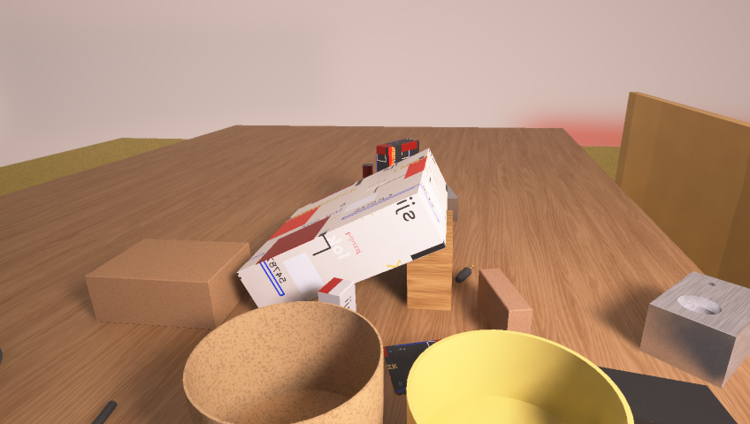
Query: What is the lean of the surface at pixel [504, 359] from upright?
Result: Around 1°.
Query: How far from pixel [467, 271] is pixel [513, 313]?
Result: Around 0.122 m.
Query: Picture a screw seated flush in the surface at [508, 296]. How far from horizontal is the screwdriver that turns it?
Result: Around 90°.
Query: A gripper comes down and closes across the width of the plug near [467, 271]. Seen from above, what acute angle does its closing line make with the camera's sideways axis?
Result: Around 36°.
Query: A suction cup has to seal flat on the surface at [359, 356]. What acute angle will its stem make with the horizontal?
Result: Around 2°.
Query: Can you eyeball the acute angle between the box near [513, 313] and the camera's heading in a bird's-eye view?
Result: Around 5°.
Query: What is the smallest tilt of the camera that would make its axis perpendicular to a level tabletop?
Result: Around 70°.
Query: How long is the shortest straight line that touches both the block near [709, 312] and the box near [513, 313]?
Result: Around 0.084 m.
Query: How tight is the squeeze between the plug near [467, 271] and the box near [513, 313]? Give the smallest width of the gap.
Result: Around 0.038 m.
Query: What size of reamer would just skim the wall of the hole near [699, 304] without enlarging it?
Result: Around 0.027 m.
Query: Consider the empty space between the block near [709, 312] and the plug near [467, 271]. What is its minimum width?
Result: Around 0.161 m.
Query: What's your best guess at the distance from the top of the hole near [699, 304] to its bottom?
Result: Around 0.008 m.
